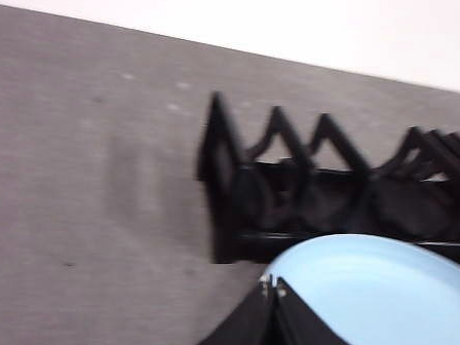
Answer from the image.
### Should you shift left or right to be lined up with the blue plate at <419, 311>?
right

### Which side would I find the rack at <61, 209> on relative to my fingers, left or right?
left

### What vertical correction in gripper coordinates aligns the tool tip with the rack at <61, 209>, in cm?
down 4.9 cm

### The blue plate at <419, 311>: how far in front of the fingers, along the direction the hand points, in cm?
17.1 cm

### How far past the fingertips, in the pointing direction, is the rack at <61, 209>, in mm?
187 mm

